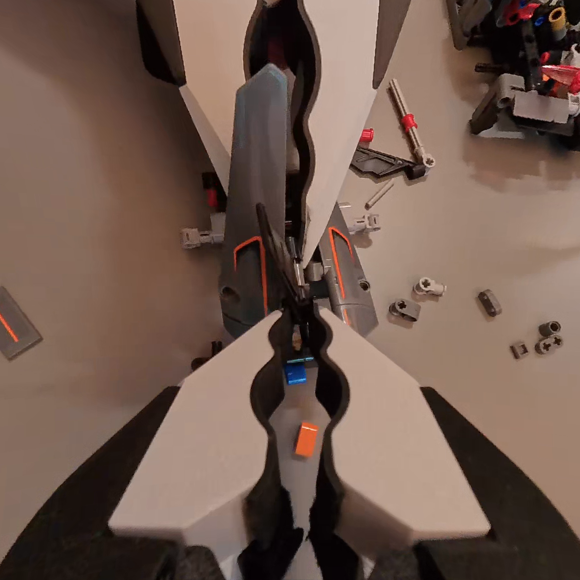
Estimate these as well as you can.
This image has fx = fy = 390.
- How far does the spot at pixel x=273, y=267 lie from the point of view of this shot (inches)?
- 5.3in.
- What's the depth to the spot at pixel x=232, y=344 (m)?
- 0.108m.
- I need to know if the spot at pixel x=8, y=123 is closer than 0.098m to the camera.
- No.
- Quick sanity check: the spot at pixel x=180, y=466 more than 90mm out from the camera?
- No.
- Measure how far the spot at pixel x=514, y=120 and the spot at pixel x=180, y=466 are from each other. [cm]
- 25.2cm.
